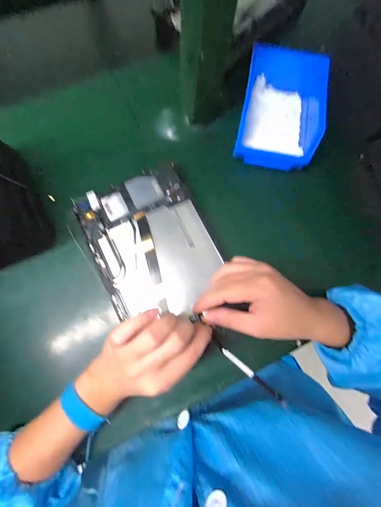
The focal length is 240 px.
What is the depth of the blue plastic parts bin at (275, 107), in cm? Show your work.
Edges: (297, 50), (273, 169)
Physical span ~ 17.2 cm
Span in the image = sqrt((297 - 273)**2 + (169 - 50)**2) = 121 px
Depth = focal length * physical span / span in the image = 240 * 17.2 / 121 = 34.1 cm
